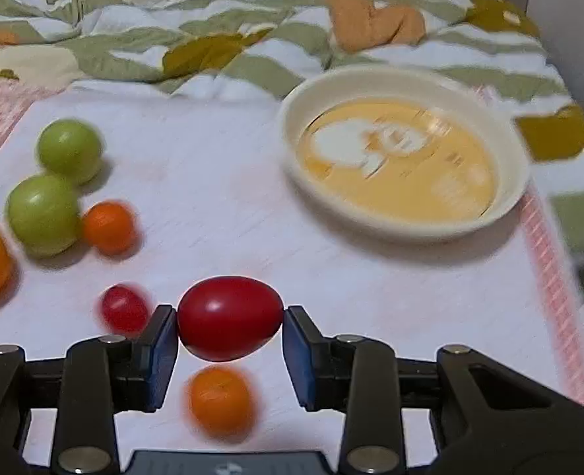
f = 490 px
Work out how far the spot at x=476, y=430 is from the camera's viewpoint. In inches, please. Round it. 3 in
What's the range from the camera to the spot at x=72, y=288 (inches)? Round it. 12 in
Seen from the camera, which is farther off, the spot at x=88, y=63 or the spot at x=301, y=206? the spot at x=88, y=63
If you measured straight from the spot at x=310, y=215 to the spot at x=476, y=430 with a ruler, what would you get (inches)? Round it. 12 in
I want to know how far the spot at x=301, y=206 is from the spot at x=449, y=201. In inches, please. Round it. 5 in
